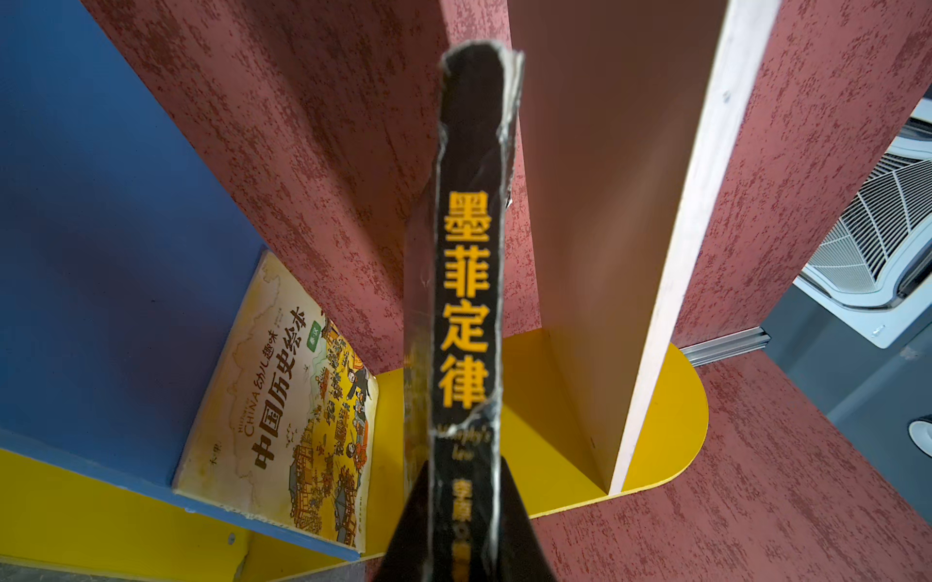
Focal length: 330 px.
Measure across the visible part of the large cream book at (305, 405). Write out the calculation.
Physical size ≈ 18.4 cm
Edges: (266, 521), (334, 324)
Size in pixels = √((334 − 266)² + (521 − 324)²) = 208 px
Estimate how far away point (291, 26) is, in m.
0.288
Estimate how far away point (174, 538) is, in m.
0.293
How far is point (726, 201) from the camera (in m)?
0.485
